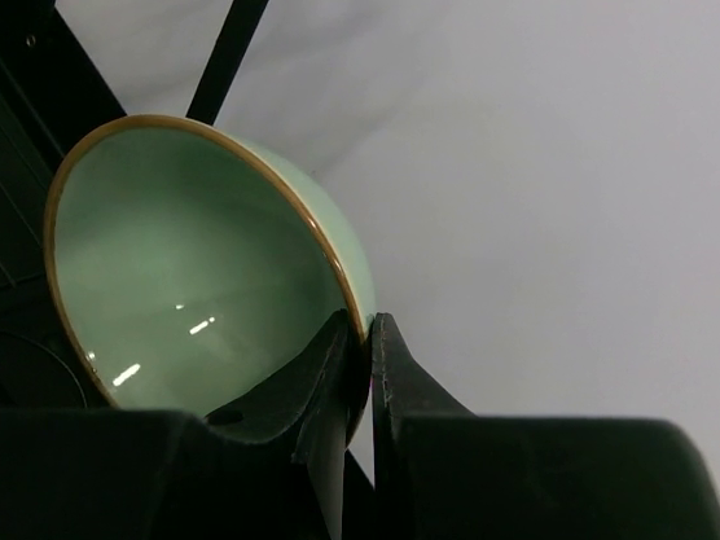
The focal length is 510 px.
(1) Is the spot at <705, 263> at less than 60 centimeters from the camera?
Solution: Yes.
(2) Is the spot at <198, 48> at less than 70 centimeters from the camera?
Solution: Yes.
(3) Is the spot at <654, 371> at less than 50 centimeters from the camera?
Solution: Yes.
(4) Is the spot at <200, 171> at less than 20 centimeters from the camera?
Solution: Yes.
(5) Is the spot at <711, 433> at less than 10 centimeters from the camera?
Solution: No.
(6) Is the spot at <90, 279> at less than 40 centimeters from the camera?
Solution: Yes.
